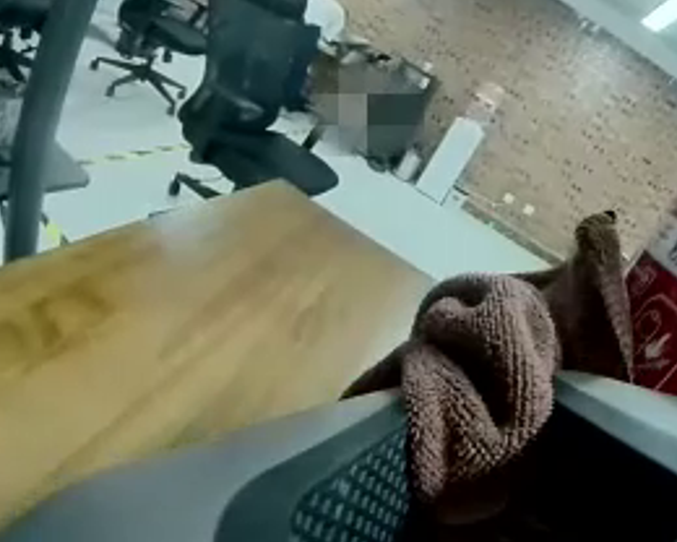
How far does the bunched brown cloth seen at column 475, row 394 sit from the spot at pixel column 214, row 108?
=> 1.363m
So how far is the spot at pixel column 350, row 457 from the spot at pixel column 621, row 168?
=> 4.322m
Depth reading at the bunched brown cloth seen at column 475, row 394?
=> 0.092m
